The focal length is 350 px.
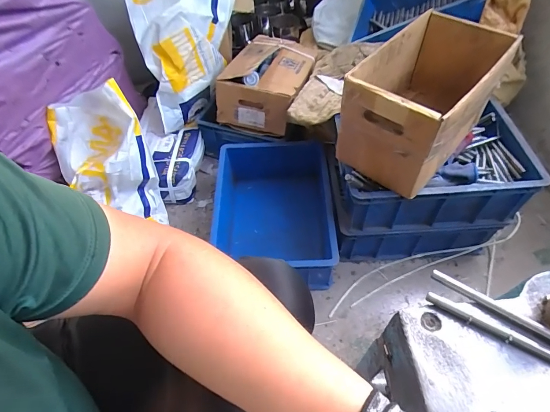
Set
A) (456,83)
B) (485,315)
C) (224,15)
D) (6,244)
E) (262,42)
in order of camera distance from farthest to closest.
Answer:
(262,42) > (224,15) > (456,83) > (485,315) > (6,244)

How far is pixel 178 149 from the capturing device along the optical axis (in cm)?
105.2

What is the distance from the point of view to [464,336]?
384 millimetres

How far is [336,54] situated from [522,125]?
677 millimetres

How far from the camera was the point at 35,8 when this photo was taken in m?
0.763

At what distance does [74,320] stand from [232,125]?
72.2 centimetres

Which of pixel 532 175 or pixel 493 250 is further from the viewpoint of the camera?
pixel 493 250

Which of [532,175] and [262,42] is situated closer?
[532,175]

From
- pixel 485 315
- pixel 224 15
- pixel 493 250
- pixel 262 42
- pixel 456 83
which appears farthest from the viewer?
pixel 262 42

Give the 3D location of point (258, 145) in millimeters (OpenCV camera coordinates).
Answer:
(-49, -175, 1011)

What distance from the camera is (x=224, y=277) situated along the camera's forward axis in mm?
315

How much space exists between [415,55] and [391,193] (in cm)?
32.1

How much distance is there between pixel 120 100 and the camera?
809mm

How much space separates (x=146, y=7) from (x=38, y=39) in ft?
0.982

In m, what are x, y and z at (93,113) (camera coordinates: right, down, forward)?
(-0.475, -0.241, 0.909)

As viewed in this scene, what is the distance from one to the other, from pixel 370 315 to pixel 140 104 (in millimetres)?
952

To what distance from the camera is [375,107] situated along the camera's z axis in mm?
594

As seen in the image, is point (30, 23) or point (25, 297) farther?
point (30, 23)

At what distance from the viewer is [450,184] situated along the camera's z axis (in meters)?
0.719

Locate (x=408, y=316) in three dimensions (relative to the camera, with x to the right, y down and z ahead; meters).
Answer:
(0.152, 0.126, 0.396)

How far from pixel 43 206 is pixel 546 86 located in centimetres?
137.2

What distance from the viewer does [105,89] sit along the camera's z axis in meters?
0.801

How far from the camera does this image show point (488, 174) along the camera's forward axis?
76.4cm
